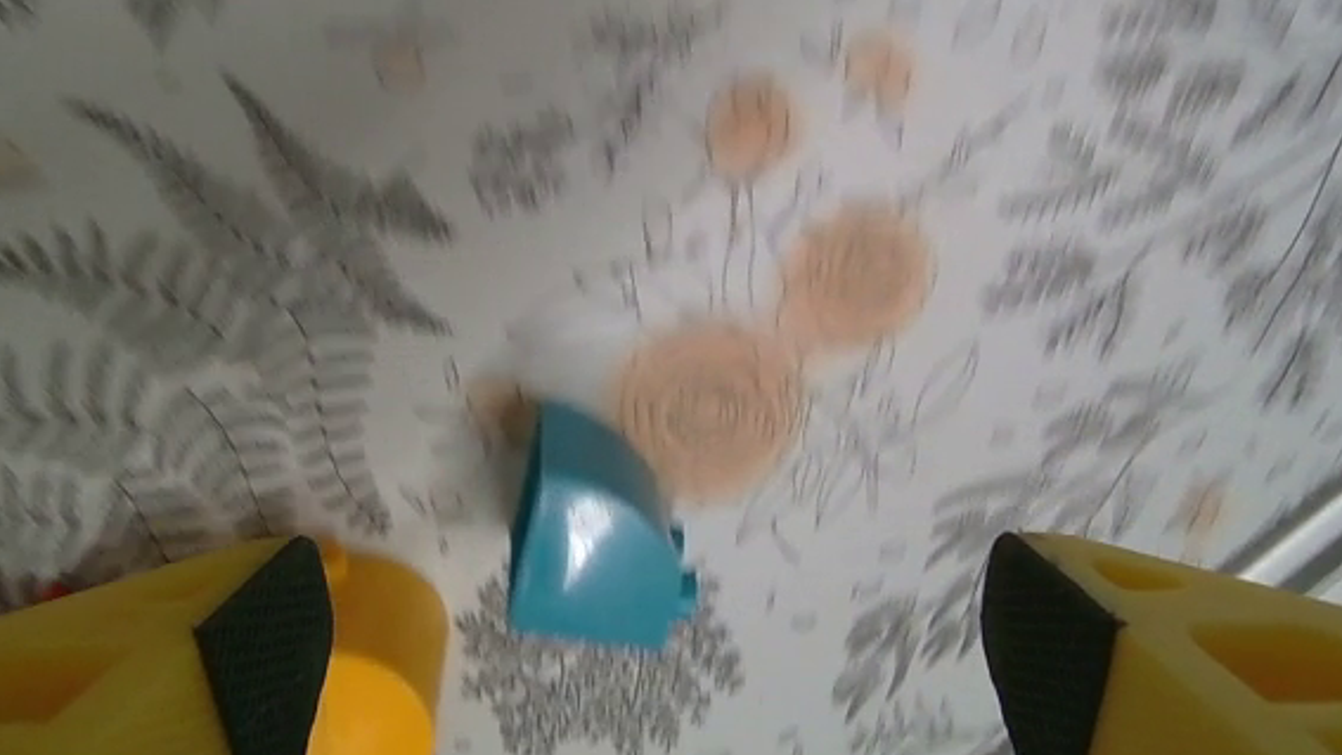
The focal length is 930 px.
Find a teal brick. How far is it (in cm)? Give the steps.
Position in the image: (588, 533)
Endpoints: (595, 641), (620, 437)
Size in the image = sqrt((620 - 595)**2 + (641 - 437)**2) = 206 px
True size ~ 3.8 cm
Depth = focal length * true size / size in the image = 930 * 3.8 / 206 = 17.2 cm
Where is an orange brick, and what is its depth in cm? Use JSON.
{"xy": [382, 680], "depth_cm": 16.1}
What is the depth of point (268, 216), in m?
0.17
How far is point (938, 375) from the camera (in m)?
0.19
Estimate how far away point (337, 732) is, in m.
0.16
